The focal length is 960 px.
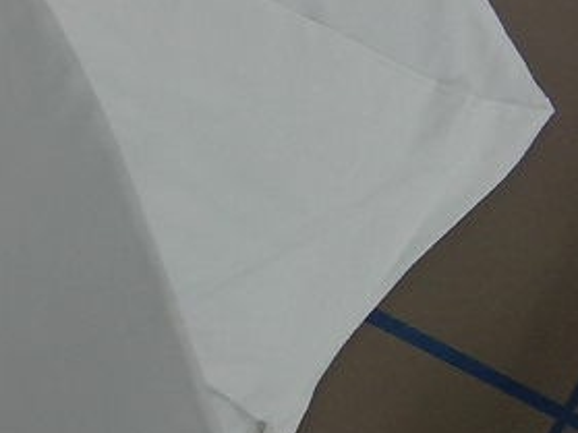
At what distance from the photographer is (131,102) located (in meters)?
0.487

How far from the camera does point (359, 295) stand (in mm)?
571

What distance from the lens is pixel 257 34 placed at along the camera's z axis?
0.511 metres

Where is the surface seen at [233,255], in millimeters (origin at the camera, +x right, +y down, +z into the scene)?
(-31, 22, 532)

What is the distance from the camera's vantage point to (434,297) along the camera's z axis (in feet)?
1.993

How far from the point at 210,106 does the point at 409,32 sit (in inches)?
5.03

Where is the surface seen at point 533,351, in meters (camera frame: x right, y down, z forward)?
(0.160, 0.089, 0.656)

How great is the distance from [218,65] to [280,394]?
0.195 m

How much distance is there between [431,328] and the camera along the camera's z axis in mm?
612

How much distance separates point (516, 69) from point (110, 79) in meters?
0.253

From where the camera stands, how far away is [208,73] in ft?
1.648

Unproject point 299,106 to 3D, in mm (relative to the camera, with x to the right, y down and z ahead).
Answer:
(5, -60, 531)

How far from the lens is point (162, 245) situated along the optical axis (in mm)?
513

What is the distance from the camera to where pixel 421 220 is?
0.579 m

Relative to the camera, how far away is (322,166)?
0.546m

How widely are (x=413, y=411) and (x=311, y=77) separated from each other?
0.228 metres
